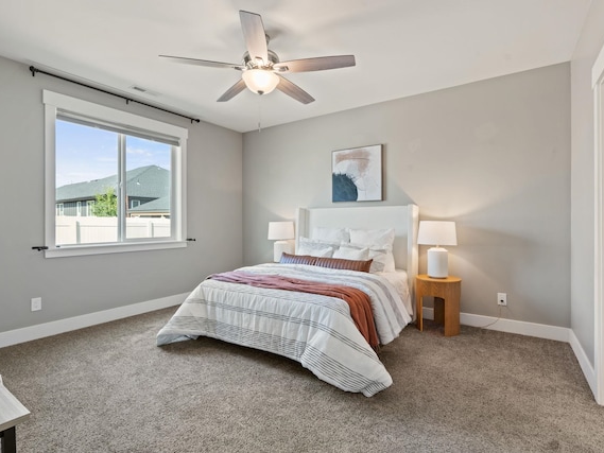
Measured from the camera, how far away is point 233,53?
9.47 ft

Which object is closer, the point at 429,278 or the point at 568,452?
the point at 568,452

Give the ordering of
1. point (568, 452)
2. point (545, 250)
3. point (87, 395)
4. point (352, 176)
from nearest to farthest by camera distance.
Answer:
point (568, 452), point (87, 395), point (545, 250), point (352, 176)

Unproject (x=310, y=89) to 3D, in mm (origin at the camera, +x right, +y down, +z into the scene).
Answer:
(96, -1571, 3695)

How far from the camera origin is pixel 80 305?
11.4ft

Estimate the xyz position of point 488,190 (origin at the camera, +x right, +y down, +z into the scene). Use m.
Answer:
(2.00, -0.39, 3.46)

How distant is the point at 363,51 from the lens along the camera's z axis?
287 cm

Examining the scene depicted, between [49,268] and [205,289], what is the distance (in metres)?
1.69

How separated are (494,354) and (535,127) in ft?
7.34

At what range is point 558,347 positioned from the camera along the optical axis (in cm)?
293

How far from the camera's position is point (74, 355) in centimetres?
274

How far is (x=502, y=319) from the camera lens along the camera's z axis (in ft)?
11.1

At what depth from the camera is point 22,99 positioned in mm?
3070

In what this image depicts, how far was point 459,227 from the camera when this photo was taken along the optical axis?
3.63 metres

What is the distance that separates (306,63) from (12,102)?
9.18 feet

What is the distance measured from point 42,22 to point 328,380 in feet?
11.0

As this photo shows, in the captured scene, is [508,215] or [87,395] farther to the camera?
[508,215]

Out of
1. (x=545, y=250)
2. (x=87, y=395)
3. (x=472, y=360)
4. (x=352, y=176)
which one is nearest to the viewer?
(x=87, y=395)

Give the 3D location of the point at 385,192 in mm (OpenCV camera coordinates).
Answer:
(1072, -436, 4127)

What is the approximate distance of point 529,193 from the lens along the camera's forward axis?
3.26m

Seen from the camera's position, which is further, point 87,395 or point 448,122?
point 448,122

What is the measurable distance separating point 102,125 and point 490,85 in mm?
4316

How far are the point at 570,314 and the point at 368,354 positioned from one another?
230 centimetres
